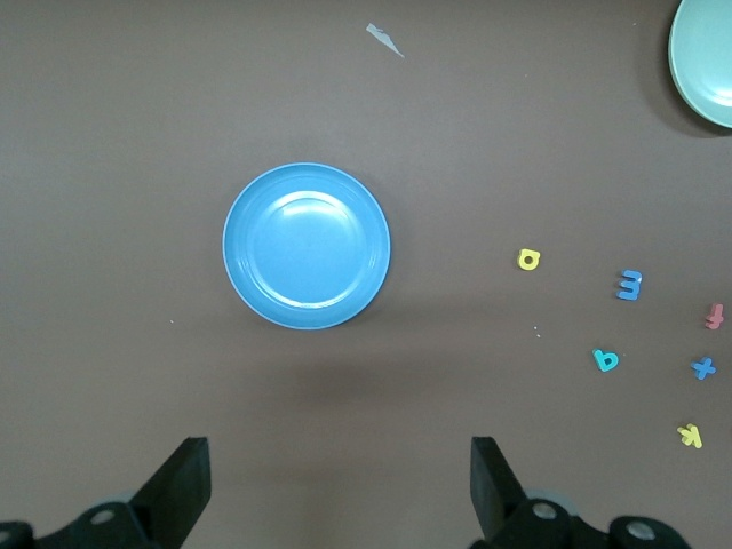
How far must you still advance to be level with the blue plate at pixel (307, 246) in centimetres?
38.1
The blue plate — how much sideways and how much up or down to line up in centimetres? Use signs: + is right and down.
(-6.6, -6.9)
